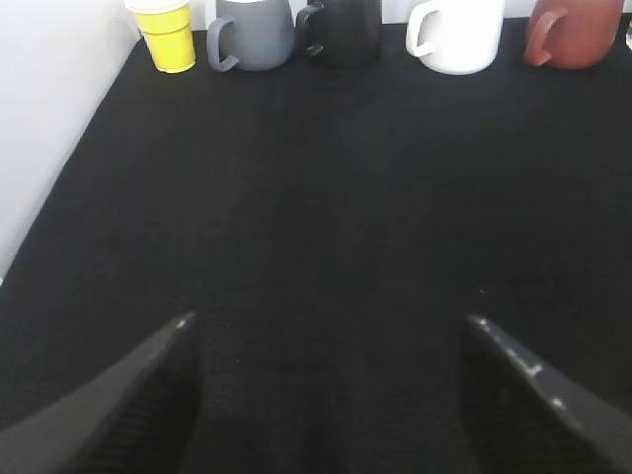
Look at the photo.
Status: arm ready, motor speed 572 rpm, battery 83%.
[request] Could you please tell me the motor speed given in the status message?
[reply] The motor speed is 572 rpm.
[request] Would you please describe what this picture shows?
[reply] The picture shows a mostly empty black surface with a yellow cup and a row of grey, black, white and reddish-brown mugs along its far edge, and two blurry dark gripper fingers in the foreground.
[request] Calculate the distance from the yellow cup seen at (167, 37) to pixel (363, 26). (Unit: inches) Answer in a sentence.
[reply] The vector from the yellow cup seen at (167, 37) to pixel (363, 26) has a length of 8.4 inches.
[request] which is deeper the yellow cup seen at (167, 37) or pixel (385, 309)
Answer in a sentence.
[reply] Checking the yellow cup seen at (167, 37) against pixel (385, 309), the farther from the camera turns out to be the yellow cup seen at (167, 37).
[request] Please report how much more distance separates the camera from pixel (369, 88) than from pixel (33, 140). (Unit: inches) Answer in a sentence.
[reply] Seen from the camera, pixel (369, 88) lies further off than pixel (33, 140) by about 3.2 inches.
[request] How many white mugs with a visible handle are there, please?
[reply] There is one white mug with a visible handle.
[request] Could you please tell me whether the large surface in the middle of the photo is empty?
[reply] Yes, the middle of the surface is empty.
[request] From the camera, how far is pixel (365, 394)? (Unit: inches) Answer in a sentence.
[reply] Pixel (365, 394) lies at roughly 11.1 inches from the camera.
